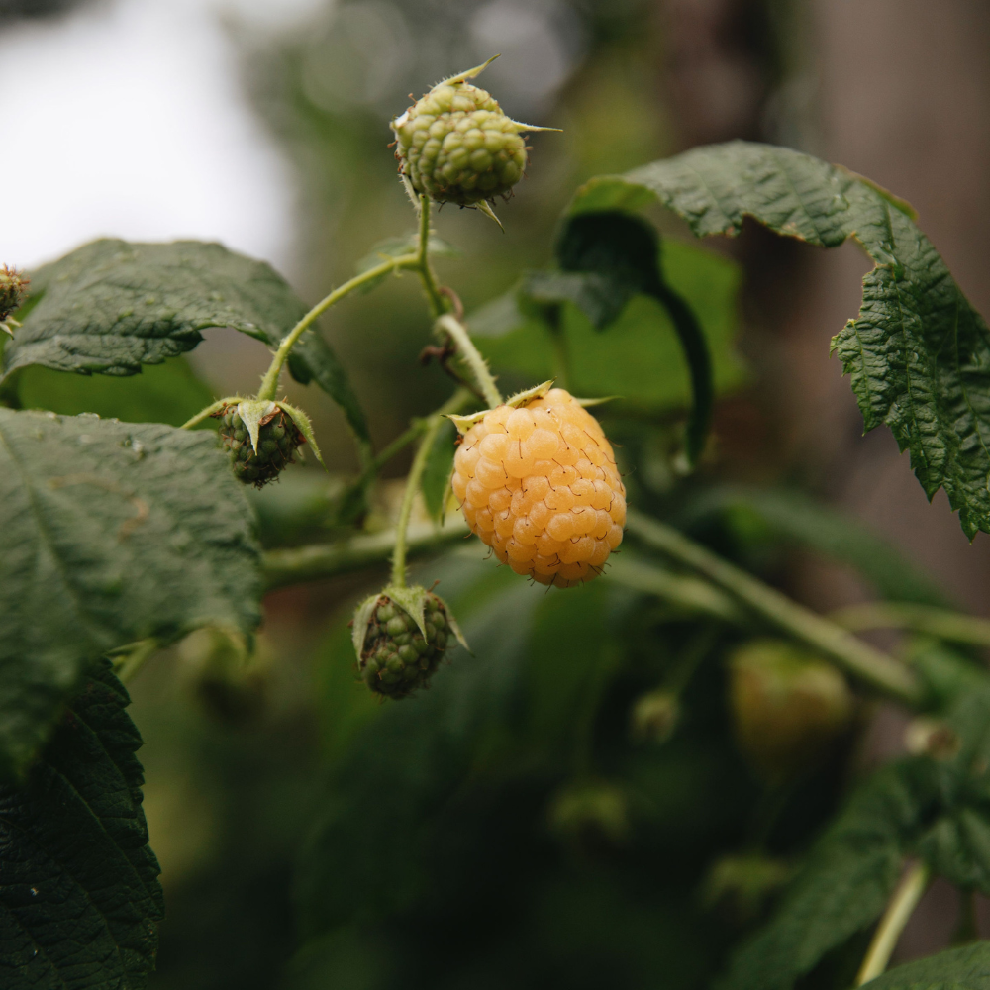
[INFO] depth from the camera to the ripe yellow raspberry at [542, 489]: 125mm
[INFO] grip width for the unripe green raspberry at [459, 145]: 15mm
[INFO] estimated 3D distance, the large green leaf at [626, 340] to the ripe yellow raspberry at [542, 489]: 78mm
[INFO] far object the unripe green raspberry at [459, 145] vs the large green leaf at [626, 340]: The large green leaf
